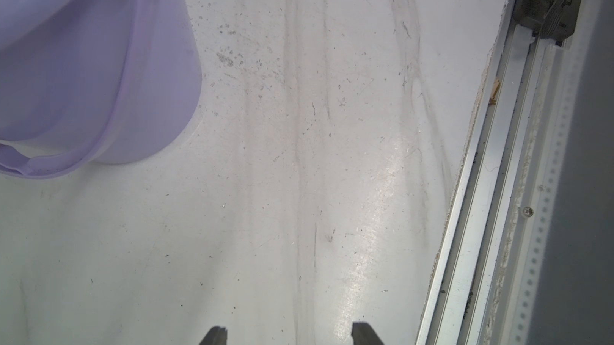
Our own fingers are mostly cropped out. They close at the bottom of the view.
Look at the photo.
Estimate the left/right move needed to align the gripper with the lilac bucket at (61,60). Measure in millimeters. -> 91 mm left
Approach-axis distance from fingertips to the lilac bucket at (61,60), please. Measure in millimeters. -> 57 mm
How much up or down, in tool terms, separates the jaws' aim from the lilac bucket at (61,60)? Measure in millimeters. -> 85 mm up
